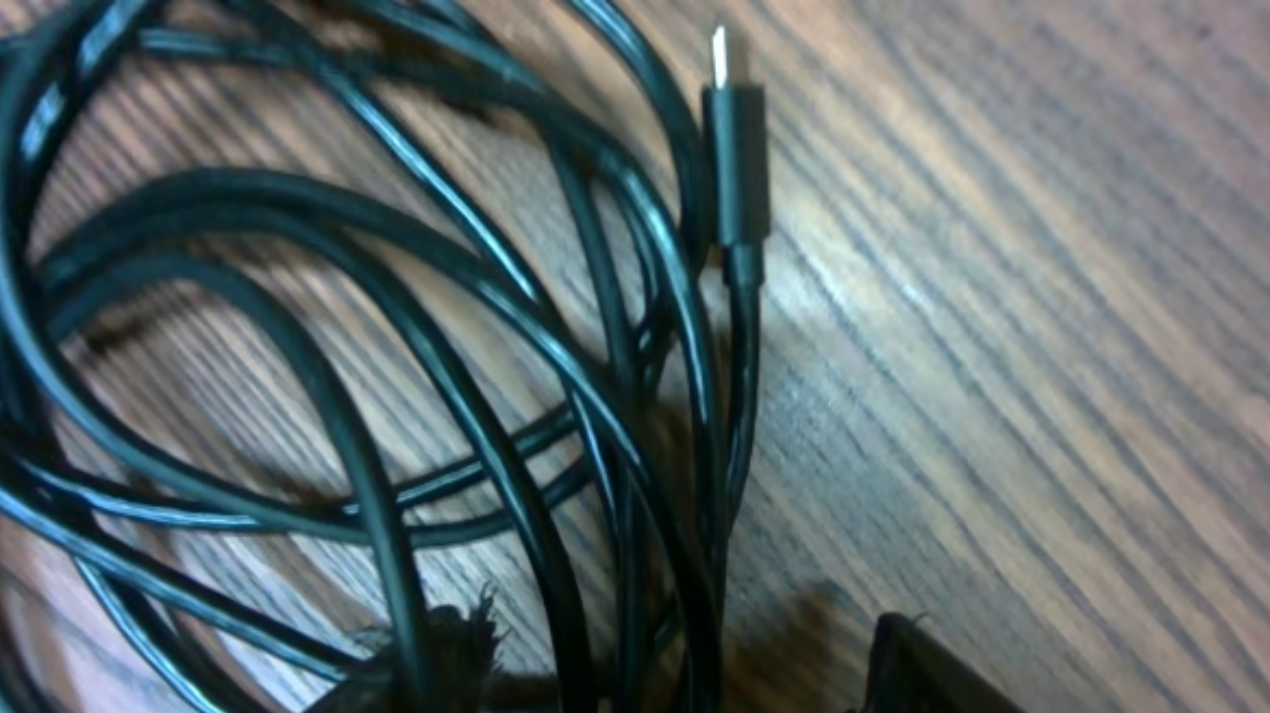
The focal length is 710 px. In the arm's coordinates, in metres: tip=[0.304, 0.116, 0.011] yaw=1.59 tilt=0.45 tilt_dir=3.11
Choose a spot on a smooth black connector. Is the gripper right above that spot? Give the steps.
Smooth black connector: at (736, 96)
Spot straight below the gripper: (680, 623)
Offset right in the picture ≈ 0.009 m
Offset up in the picture ≈ 0.080 m
Picture right, in the arm's axes = (cos(yaw), sin(yaw)) = (cos(1.59), sin(1.59)) = (-0.019, 1.000)
Picture up, in the arm's axes = (-sin(yaw), cos(yaw)) = (-1.000, -0.019)
Move = offset right * picture right + offset up * picture up = 0.009 * (-0.019, 1.000) + 0.080 * (-1.000, -0.019) = (-0.080, 0.007) m
Goal = tip + move = (0.304, 0.116) + (-0.080, 0.007) = (0.224, 0.123) m
Length of the move = sqrt((-0.080)^2 + 0.007^2) = 0.080 m
Lined up (within 0.02 m)? 0.080 >= 0.02, so no
